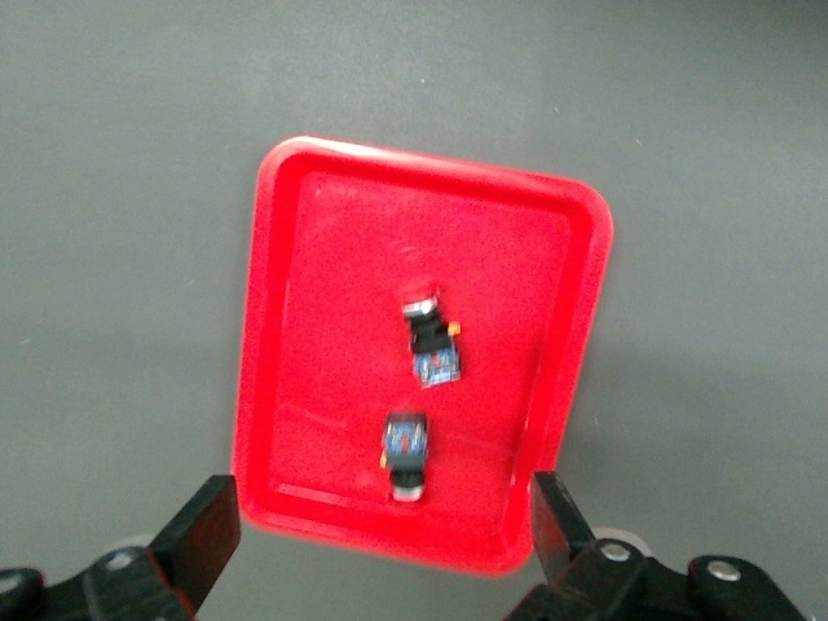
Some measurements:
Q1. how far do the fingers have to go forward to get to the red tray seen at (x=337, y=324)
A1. roughly 26.2 centimetres

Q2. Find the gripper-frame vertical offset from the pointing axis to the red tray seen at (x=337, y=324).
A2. up 3.3 centimetres

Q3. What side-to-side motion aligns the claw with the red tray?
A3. left 5.8 centimetres

